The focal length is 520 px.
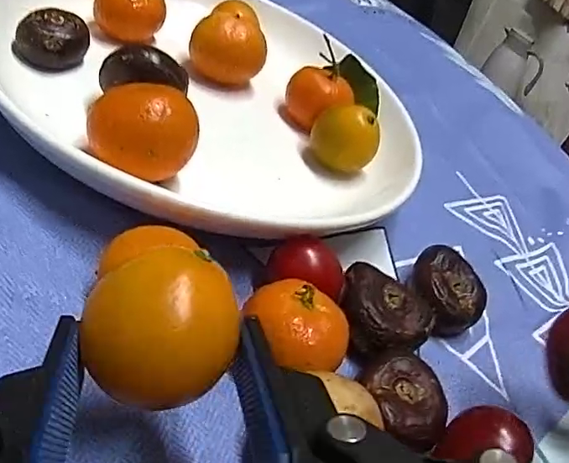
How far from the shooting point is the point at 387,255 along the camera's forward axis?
10.49 inches

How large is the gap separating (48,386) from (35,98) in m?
0.179

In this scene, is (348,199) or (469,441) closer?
(469,441)

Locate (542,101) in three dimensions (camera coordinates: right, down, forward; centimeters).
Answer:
(87.2, -39.9, 151.3)

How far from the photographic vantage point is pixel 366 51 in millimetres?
482

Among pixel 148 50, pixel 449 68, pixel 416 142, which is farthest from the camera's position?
pixel 449 68

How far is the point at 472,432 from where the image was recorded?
6.55 inches

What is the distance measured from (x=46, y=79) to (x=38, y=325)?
0.143 metres

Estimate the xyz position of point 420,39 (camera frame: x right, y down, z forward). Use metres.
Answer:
(0.176, -0.229, 0.592)

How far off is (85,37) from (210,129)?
8.5 centimetres

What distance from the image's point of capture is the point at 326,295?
0.199m

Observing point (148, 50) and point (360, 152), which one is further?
point (360, 152)

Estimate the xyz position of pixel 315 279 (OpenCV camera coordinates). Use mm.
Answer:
(12, 18, 196)

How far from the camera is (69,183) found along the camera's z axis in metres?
0.199

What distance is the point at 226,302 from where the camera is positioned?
11.2 centimetres

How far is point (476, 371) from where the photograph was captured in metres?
0.232

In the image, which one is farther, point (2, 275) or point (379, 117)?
point (379, 117)

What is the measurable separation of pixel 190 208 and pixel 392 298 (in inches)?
3.67

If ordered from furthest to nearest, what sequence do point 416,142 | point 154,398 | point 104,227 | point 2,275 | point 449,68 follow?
1. point 449,68
2. point 416,142
3. point 104,227
4. point 2,275
5. point 154,398

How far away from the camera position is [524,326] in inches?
10.86

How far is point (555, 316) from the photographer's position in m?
0.293

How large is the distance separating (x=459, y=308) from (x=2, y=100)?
21.6 cm

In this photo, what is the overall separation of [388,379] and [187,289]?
0.103 m
